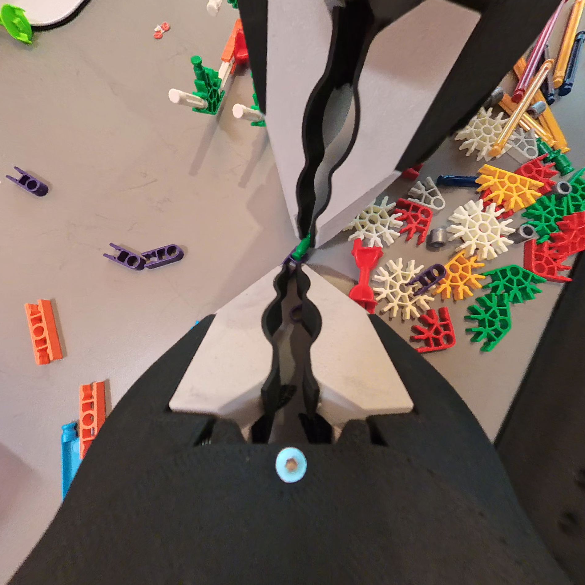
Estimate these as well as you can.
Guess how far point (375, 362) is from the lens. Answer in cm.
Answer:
7.5 cm.
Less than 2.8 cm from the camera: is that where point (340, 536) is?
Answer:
No.
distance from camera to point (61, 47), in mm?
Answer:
187 mm.
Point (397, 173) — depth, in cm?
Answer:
9.3 cm.
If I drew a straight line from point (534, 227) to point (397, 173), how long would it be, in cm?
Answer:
13.4 cm.
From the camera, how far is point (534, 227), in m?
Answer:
0.159 m.
